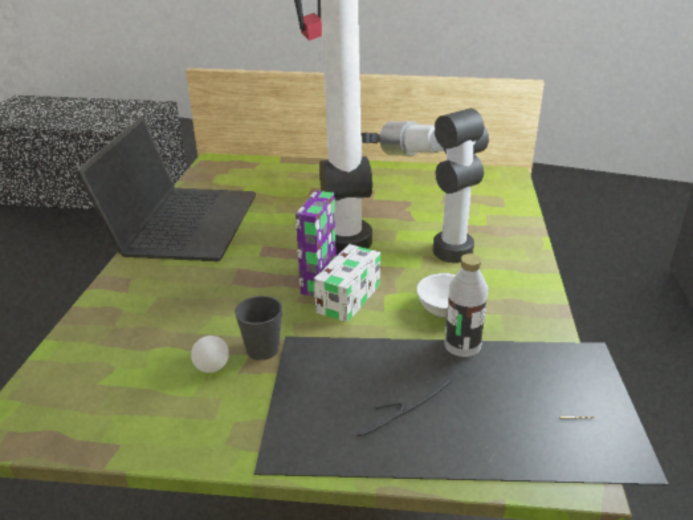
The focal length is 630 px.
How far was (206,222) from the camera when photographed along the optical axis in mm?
1399

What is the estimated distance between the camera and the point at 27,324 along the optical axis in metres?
2.288

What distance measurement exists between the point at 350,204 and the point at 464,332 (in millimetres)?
388

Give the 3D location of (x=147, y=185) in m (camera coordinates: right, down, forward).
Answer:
(-0.445, -0.169, 1.430)

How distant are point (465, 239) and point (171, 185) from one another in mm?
729

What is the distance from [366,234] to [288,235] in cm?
18.1

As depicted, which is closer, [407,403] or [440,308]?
[407,403]

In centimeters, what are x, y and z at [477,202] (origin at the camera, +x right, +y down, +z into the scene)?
(31.4, -13.8, 149.0)

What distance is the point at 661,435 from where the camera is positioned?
70.42 inches

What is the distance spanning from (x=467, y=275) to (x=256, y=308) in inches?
13.67

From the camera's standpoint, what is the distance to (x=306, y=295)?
1178 mm

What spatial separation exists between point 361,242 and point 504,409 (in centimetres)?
48.6

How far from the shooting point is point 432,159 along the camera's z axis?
1686mm

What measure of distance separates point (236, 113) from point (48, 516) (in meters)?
1.122

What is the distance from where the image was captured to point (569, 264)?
2.558 m

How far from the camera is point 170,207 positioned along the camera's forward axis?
1.458 meters

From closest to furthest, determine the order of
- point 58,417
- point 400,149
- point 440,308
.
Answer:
point 58,417, point 440,308, point 400,149

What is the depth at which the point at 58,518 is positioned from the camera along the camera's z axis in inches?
63.86

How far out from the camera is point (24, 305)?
2.382m

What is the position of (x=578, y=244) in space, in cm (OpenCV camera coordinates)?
(100.7, -6.6, 269.0)

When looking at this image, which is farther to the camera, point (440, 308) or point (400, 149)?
point (400, 149)

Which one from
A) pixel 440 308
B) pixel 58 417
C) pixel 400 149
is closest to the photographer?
pixel 58 417
